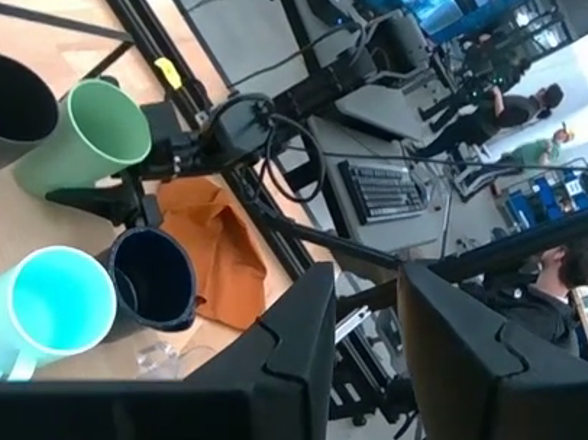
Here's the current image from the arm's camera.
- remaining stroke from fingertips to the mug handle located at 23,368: 173 millimeters.
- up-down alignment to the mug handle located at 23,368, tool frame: 167 millimeters down.
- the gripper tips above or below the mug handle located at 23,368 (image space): Above.
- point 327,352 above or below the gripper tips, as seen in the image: Below.
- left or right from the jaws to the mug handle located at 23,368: Left.
